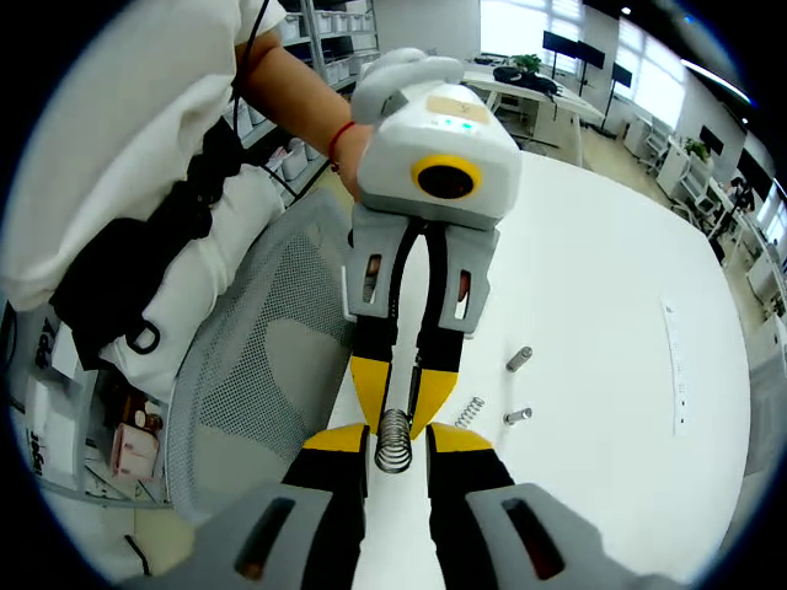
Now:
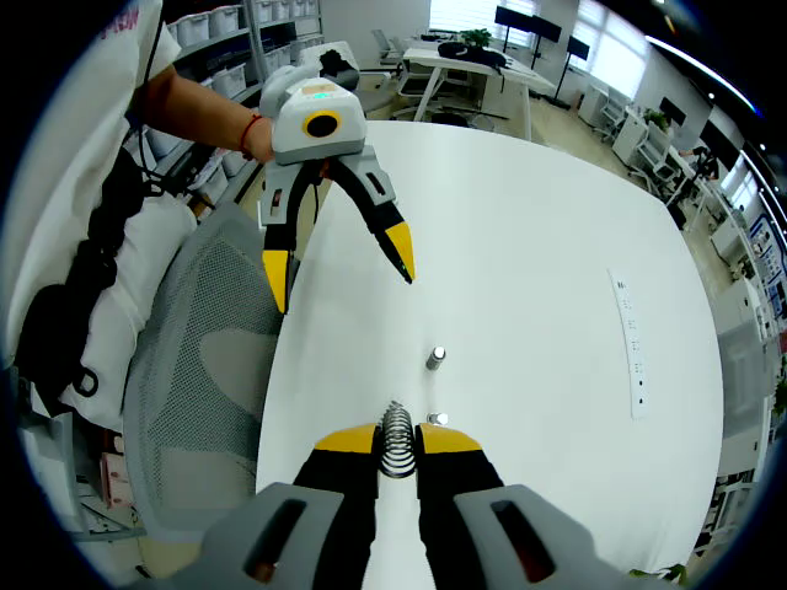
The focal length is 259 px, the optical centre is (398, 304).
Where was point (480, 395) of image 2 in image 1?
[551, 399]
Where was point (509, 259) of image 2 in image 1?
[577, 278]
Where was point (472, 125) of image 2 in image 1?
[531, 152]
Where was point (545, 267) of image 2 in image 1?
[606, 288]
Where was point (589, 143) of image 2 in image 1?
[635, 174]
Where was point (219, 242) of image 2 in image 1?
[313, 226]
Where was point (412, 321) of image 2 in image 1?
[494, 325]
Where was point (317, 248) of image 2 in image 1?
hidden
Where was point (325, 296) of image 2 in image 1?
[411, 294]
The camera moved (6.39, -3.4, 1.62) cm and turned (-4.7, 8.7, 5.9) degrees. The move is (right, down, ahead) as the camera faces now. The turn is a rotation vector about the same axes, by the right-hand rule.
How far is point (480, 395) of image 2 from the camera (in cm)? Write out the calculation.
In image 1: (551, 399)
Lens distortion: too large to triangulate
Estimated depth ≈ 30.6 cm
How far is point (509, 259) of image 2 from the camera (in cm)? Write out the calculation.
In image 1: (577, 278)
Lens distortion: too large to triangulate
Estimated depth ≈ 39.8 cm
